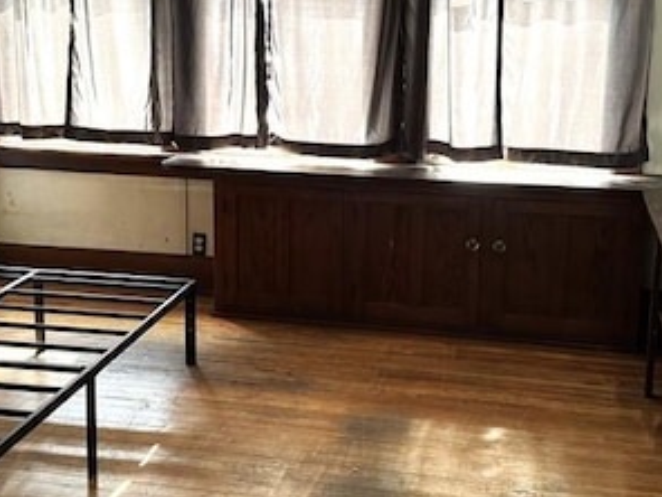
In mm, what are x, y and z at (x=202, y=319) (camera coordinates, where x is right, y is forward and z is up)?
(-607, 4756, -328)

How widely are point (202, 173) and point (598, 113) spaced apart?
1.80 metres

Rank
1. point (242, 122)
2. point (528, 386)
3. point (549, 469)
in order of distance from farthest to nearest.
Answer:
point (242, 122) → point (528, 386) → point (549, 469)

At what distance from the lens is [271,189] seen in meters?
4.55

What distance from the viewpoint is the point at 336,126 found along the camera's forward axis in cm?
467

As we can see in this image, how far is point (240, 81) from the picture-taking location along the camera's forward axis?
473cm

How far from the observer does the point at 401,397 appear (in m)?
3.90

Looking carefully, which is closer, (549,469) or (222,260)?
(549,469)

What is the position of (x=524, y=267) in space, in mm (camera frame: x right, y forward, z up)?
(840, 4369, -79)

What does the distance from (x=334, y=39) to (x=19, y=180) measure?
6.06 feet

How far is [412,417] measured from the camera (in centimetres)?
373

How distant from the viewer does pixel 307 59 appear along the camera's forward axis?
15.2 feet

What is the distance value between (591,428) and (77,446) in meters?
1.81

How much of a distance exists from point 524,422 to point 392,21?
6.10ft

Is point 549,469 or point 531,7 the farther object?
point 531,7

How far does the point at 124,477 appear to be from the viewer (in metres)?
3.25

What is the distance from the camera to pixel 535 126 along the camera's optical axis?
4.48 m

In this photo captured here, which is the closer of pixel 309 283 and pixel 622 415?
pixel 622 415

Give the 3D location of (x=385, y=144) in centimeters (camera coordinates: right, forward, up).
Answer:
(25, 461, 48)

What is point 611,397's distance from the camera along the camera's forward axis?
3929 millimetres

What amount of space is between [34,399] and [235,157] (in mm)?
1533

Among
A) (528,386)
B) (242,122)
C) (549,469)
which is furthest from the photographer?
(242,122)

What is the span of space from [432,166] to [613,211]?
834 mm
